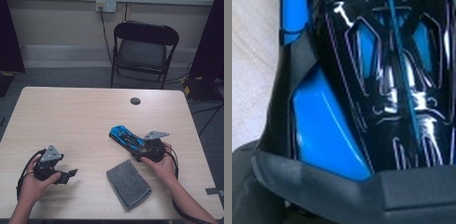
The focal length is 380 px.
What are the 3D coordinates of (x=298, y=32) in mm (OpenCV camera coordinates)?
(-11, -19, 94)

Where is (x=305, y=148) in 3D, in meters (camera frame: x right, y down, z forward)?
(-0.007, 0.007, 0.074)

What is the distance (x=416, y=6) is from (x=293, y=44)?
3.0 cm

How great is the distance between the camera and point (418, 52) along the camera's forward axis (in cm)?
8.2

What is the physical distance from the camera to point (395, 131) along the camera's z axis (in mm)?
75

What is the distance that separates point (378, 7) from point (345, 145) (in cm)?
3.3

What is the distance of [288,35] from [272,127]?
0.03 m

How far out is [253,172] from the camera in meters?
0.08

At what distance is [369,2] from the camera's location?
88mm

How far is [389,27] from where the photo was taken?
0.278ft

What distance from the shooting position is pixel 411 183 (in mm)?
64

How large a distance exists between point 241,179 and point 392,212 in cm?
3.1

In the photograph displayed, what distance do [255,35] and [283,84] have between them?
7.1 centimetres

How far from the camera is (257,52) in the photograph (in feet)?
0.46

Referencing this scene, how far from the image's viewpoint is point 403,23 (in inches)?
3.35

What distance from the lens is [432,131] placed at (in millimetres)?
74

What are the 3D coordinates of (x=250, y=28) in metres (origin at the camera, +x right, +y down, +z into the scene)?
(-0.035, -0.031, 0.149)
